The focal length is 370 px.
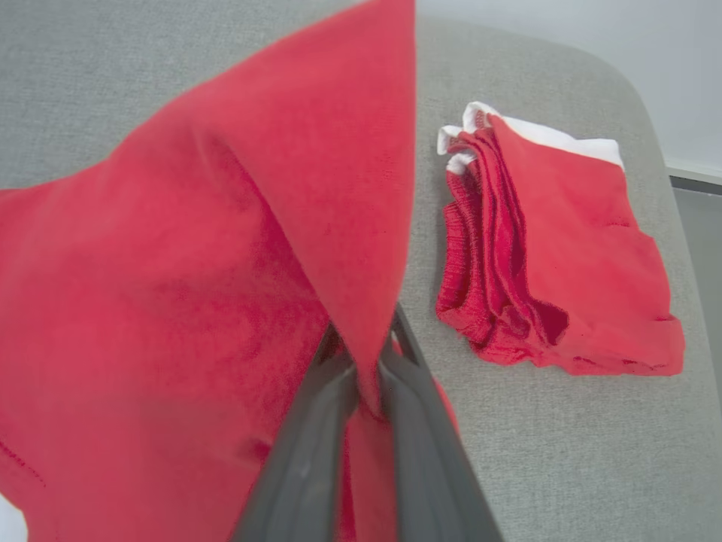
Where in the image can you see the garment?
(162, 300)

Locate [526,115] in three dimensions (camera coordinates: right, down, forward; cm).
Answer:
(13.3, -12.5, 29.9)

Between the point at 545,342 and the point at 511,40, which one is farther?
the point at 511,40

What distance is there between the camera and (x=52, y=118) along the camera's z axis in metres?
0.221

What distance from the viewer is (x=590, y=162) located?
0.253 m

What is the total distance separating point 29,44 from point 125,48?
0.185 feet

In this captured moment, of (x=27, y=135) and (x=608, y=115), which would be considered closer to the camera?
(x=27, y=135)

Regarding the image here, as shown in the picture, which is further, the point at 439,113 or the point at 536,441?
the point at 439,113

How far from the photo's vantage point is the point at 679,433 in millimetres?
236

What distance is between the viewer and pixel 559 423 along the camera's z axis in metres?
0.216

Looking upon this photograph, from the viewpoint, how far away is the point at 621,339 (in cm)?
18.1

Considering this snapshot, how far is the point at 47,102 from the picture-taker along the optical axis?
0.224m

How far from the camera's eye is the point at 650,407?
0.235 m

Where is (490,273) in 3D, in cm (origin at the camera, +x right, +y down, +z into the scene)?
(6.8, 0.1, 19.0)

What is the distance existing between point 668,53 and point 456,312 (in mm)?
570

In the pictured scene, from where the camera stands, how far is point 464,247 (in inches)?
8.37

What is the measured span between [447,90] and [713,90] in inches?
21.86

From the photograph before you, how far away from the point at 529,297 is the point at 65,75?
297 millimetres
